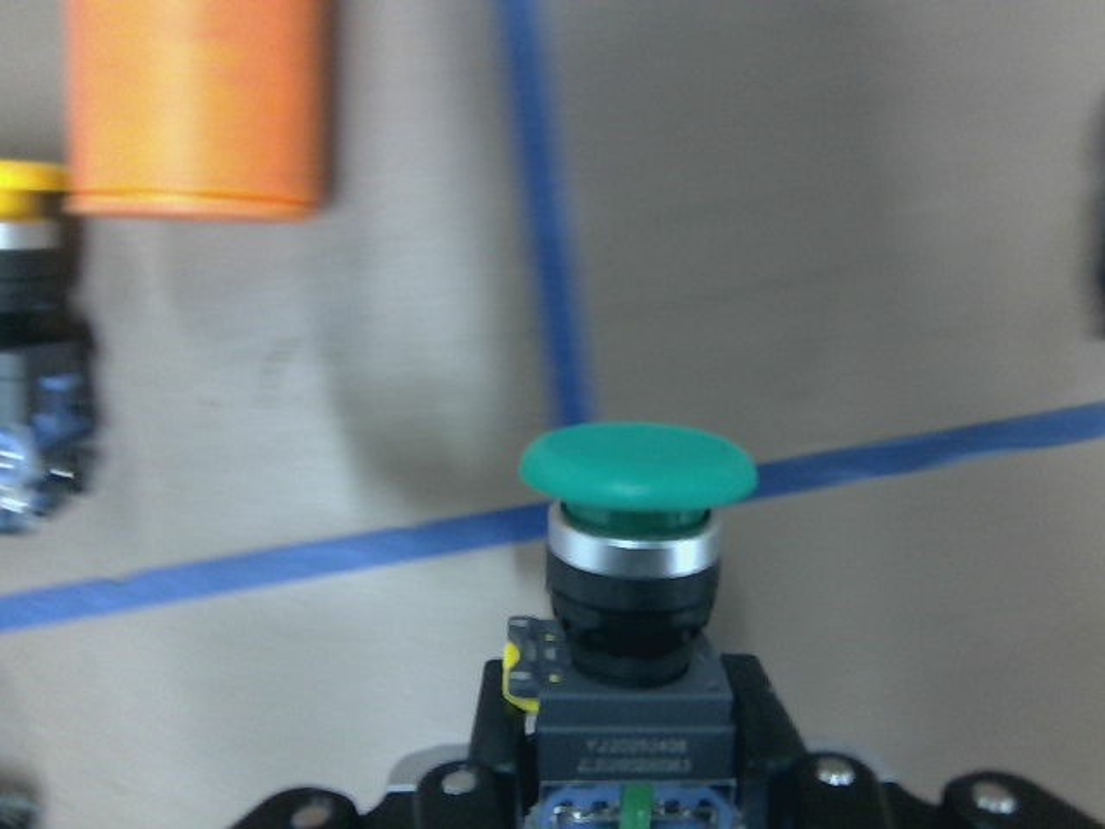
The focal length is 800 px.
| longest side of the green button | 3.7 cm |
